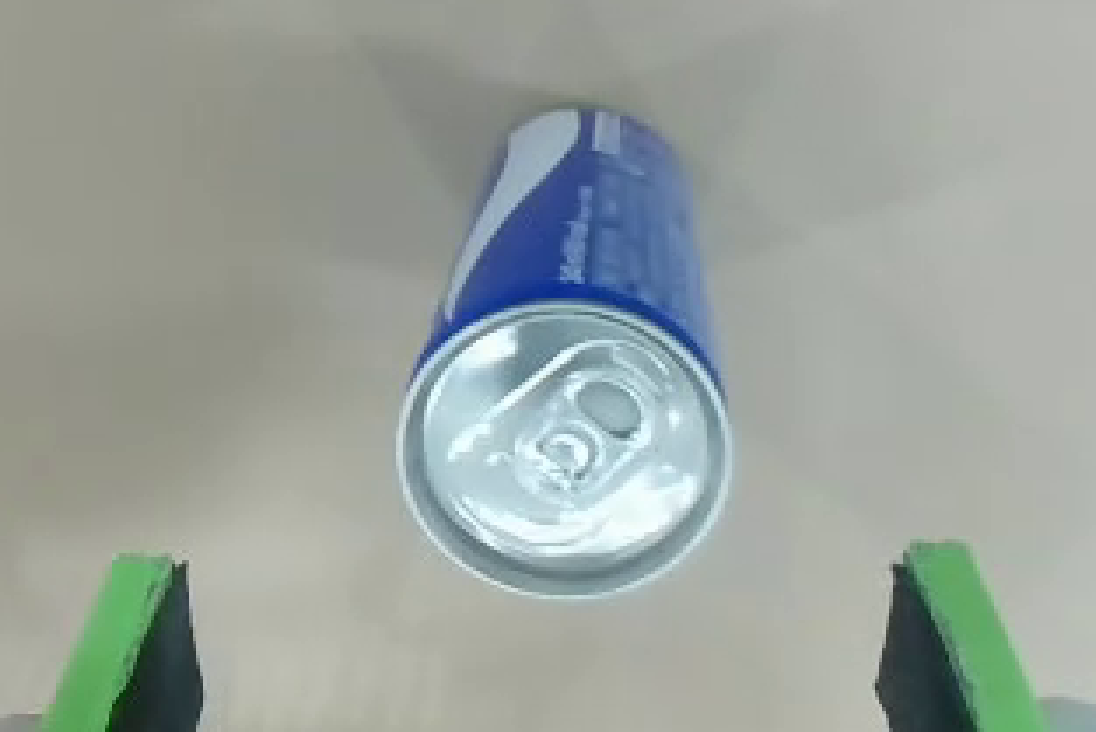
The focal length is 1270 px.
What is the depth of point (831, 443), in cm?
32.6
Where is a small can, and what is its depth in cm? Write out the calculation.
Position in the image: (562, 411)
Endpoints: (425, 351), (712, 351)
Apparent span = 712 - 425 = 287 px
Real span ≈ 4.3 cm
Depth = focal length * real span / apparent span = 1270 * 4.3 / 287 = 19.0 cm
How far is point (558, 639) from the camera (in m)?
0.355
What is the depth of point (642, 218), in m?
0.230
